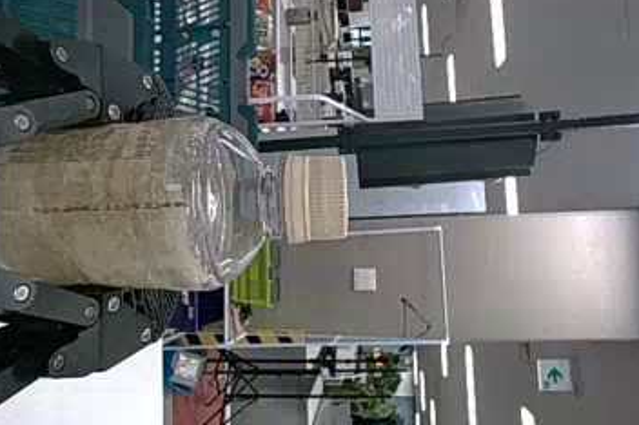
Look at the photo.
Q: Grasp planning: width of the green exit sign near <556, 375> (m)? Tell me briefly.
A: Around 0.24 m, I'd say.
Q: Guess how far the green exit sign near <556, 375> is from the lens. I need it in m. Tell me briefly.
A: 2.98 m, roughly.
